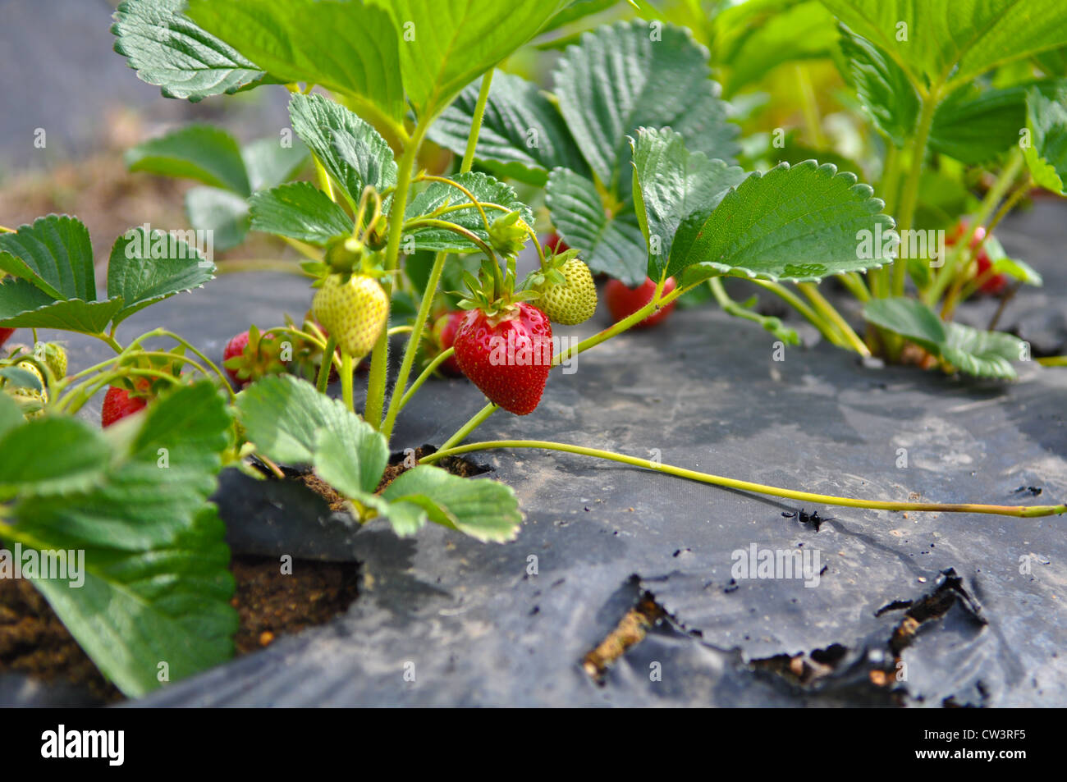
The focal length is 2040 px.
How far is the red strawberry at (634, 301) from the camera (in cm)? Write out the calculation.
Edges: (604, 303), (675, 303)
Actual size ~ 3.0 cm
Size in the image = 675 - 604 = 71 px
Distance from the camera = focal length * actual size / size in the image = 2040 * 3.0 / 71 = 86.2 cm
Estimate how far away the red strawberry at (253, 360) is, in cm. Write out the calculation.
Edges: (224, 365), (289, 341)
Actual size ~ 2.4 cm
Size in the image = sqrt((289 - 224)**2 + (365 - 341)**2) = 69 px
Distance from the camera = focal length * actual size / size in the image = 2040 * 2.4 / 69 = 71.0 cm
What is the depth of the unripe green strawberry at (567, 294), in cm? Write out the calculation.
Edges: (545, 313), (589, 269)
Actual size ~ 2.1 cm
Size in the image = sqrt((589 - 545)**2 + (313 - 269)**2) = 62 px
Distance from the camera = focal length * actual size / size in the image = 2040 * 2.1 / 62 = 69.1 cm
